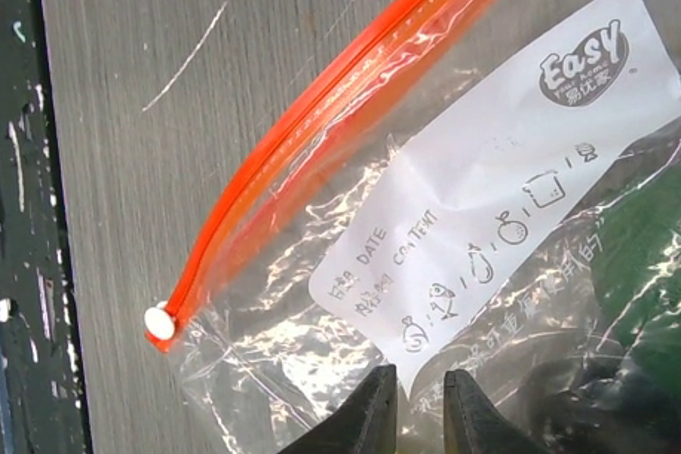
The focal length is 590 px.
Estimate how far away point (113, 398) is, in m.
0.313
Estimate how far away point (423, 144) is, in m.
0.172
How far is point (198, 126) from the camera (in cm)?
27.9
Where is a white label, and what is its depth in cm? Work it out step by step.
Pixel: (475, 192)
Edges: (352, 324), (650, 22)
Apparent span = sqrt((650 - 352)^2 + (324 - 22)^2) = 424 px
Actual span: about 12.7 cm
Distance from the camera = focal length * actual span / apparent span = 590 * 12.7 / 424 = 17.7 cm
